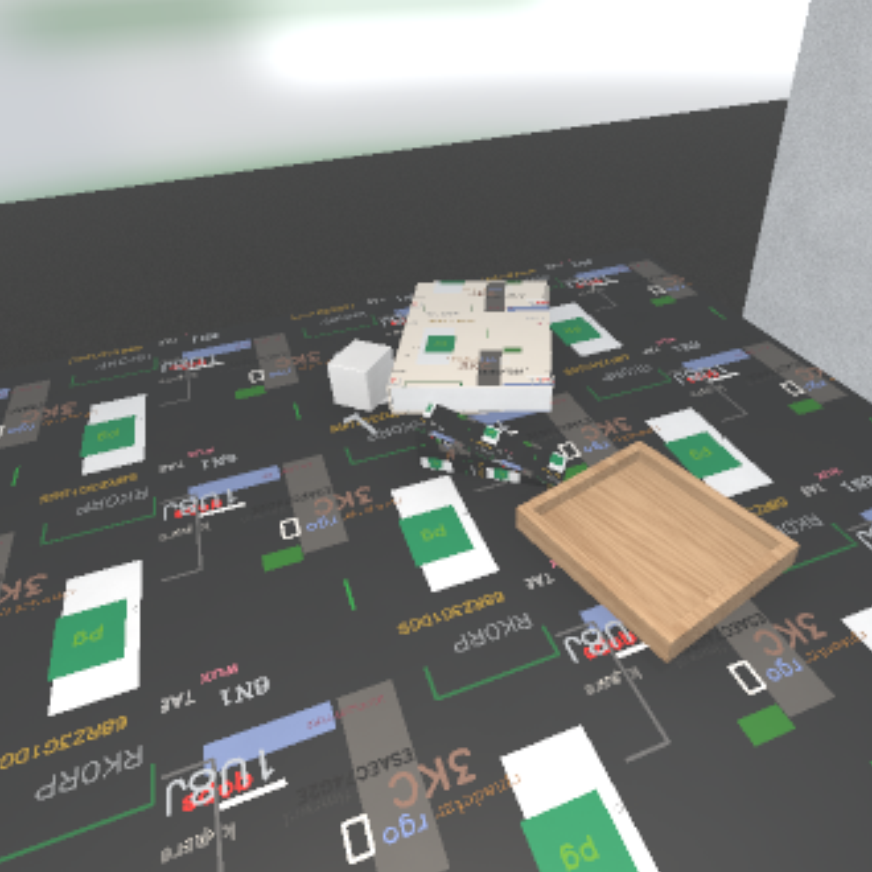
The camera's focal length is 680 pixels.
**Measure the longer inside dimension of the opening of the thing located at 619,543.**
134 millimeters

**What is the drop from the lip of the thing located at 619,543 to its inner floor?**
12 millimeters

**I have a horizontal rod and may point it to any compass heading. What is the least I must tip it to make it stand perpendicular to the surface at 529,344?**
90°

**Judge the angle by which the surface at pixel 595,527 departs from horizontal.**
0°

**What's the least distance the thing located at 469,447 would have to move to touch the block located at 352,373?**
76 millimeters

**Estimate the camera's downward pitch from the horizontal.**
37°

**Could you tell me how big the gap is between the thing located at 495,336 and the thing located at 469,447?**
39 millimeters

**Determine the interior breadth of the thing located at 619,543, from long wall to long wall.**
115 millimeters

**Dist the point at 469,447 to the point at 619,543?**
147 millimeters

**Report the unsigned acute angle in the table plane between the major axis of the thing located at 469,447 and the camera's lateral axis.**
20°

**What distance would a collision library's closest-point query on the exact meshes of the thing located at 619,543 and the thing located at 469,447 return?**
11 millimeters

